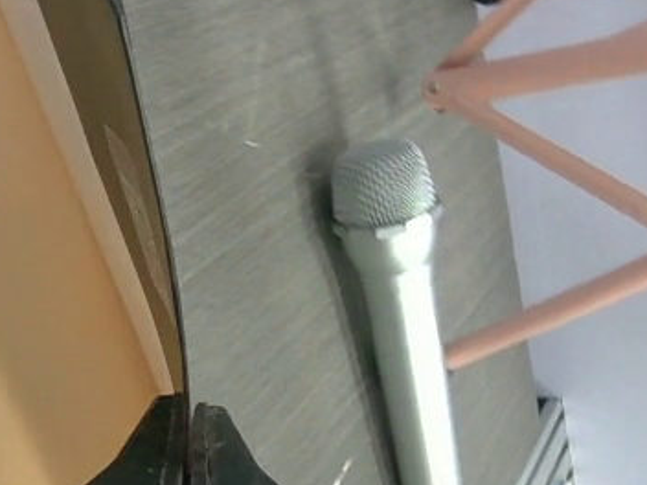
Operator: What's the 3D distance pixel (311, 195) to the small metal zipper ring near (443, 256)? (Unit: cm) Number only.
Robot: not in frame
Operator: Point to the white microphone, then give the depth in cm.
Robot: (394, 337), 38.6 cm
